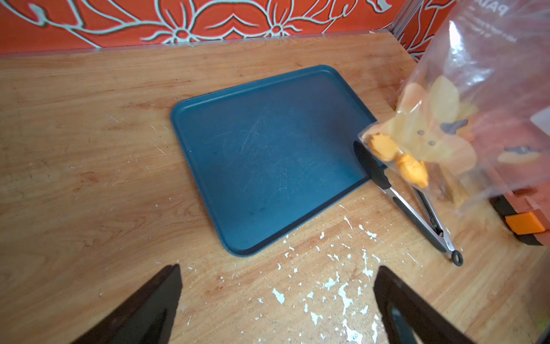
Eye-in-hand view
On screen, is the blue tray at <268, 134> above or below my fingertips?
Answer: above
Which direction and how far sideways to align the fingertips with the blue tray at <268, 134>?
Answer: 1.8 cm to the left
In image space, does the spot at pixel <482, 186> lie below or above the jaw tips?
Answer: above
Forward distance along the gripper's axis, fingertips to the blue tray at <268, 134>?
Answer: 27.9 cm
